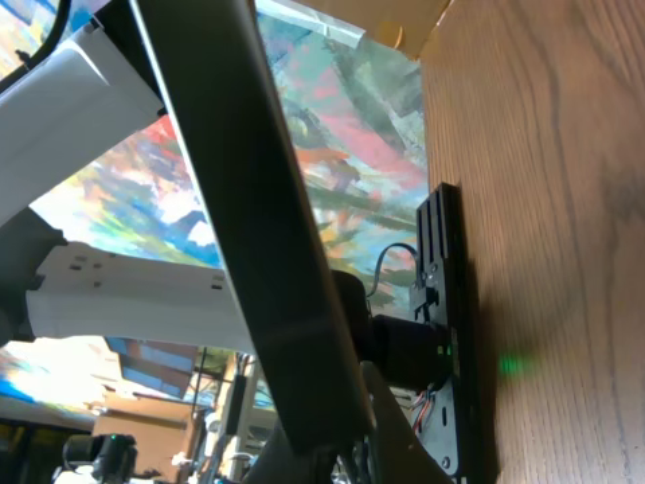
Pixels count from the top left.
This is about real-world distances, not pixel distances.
distance between point (57, 171) and point (579, 196): 0.355 meters
measured distance point (515, 214) to point (133, 176): 1.033 meters
3D distance between point (437, 203) and point (574, 440): 0.285 meters
